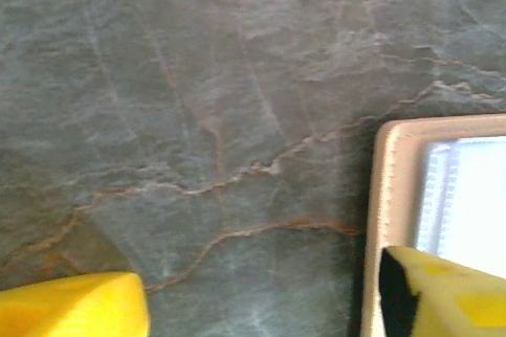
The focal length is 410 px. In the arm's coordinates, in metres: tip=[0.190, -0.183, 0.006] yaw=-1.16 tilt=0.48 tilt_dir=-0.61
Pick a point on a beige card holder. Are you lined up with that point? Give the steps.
Beige card holder: pixel (400, 144)
Going straight down, the gripper lands at: (253, 261)
Gap right in the image ≈ 0.035 m
Gap up in the image ≈ 0.026 m
Image right, in the arm's axes = (cos(yaw), sin(yaw)) = (cos(-1.16), sin(-1.16)) = (0.399, -0.917)
Image up, in the arm's axes = (-sin(yaw), cos(yaw)) = (0.917, 0.399)
Move = gap right × image right + gap up × image up = 0.035 × (0.399, -0.917) + 0.026 × (0.917, 0.399) = (0.038, -0.022) m
New position = tip + move = (0.190, -0.183) + (0.038, -0.022) = (0.228, -0.205) m
Length of the move = √(0.038² + (-0.022)²) = 0.044 m
Lined up (within 0.02 m)? 0.044 ≥ 0.02, so no
